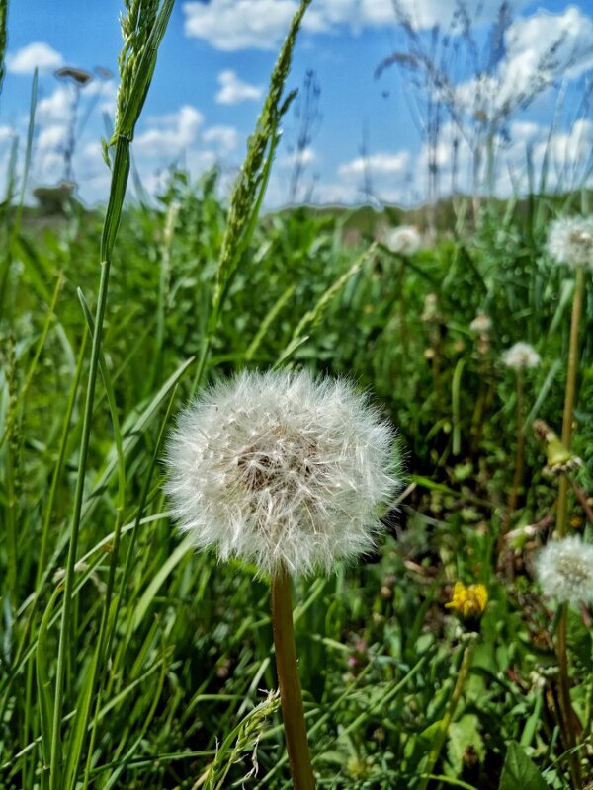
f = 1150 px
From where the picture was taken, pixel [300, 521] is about 22.0cm away.
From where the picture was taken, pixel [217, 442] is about 22.7cm away.
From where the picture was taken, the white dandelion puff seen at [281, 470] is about 22.1cm away.
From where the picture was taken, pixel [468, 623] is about 25.9cm away.
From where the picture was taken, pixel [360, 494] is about 22.3cm away.
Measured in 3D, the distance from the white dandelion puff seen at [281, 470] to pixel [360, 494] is 1.6cm.
